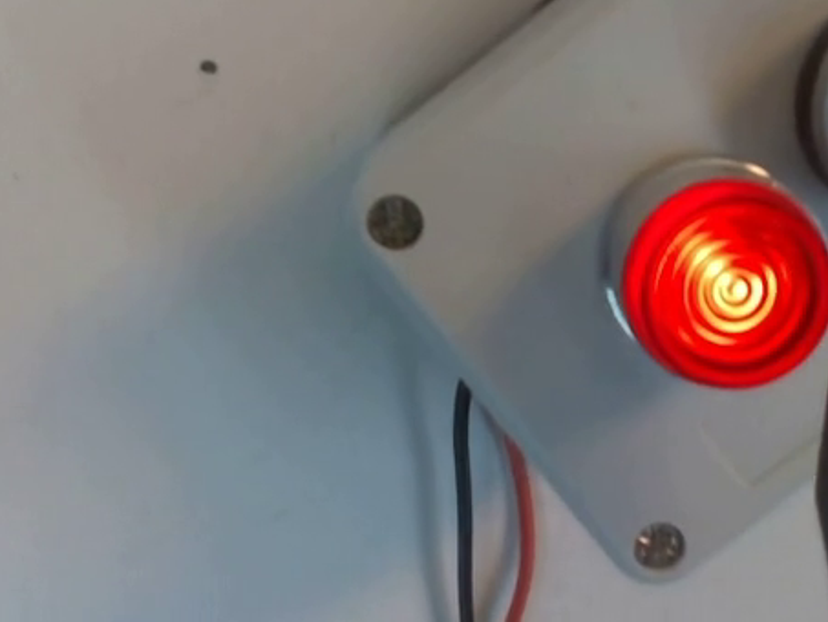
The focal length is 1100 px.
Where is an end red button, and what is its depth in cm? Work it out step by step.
Pixel: (726, 275)
Edge pixels: (652, 208), (803, 359)
Span in pixels = √((803 - 652)² + (359 - 208)²) = 214 px
Real span ≈ 2.5 cm
Distance from the camera = focal length · real span / span in pixels = 1100 · 2.5 / 214 = 12.9 cm
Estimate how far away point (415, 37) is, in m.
0.205
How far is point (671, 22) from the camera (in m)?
0.142
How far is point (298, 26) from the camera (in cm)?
20.3
